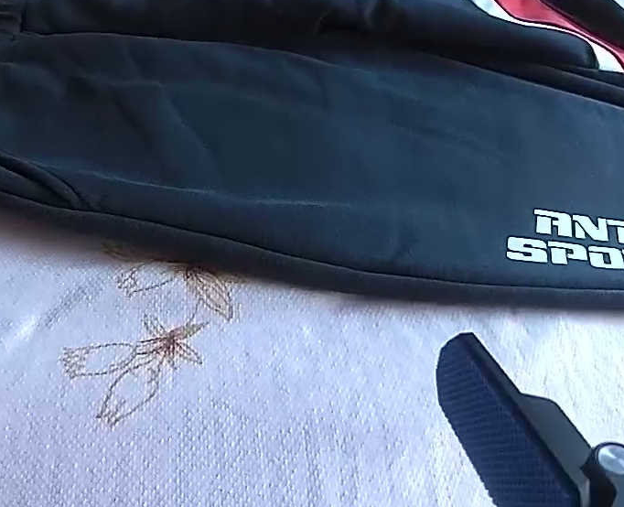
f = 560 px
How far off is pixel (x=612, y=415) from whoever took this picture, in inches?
7.8 in
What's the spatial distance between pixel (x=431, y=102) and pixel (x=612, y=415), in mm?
211 mm
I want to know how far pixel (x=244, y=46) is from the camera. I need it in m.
0.336 m
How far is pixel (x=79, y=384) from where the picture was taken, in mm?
180 mm
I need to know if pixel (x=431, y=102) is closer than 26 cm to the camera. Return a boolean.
false
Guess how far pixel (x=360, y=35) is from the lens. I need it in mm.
357 mm
